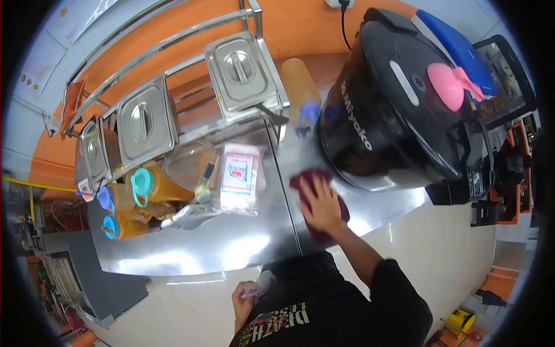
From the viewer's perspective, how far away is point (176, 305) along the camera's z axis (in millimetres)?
1190

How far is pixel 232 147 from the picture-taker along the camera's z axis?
0.387m

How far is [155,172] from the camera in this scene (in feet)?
1.084

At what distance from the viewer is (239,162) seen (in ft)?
1.227

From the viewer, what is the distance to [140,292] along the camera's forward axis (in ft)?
3.367

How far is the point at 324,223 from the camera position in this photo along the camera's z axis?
0.481m

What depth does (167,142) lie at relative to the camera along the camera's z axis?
0.295 metres

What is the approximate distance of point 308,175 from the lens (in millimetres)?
500

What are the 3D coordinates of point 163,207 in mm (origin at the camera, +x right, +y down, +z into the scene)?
(-294, 90, 393)

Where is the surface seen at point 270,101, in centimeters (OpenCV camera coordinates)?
(-1.0, -13.2, 31.2)

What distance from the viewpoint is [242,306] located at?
0.369 metres
